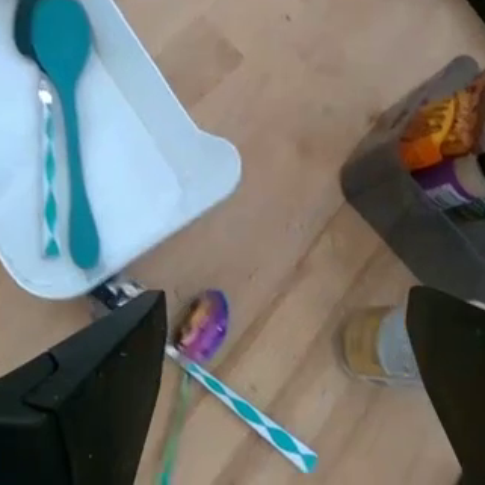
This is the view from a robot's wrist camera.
offset from gripper axis to the purple-bowled spoon at column 206, row 324 (m)	left: 0.032; down: 0.119
fingertip distance (the teal spoon at column 64, row 44) (m)	0.276
the purple-bowled spoon at column 206, row 324 forward offset from the fingertips along the tool axis (m)	0.181
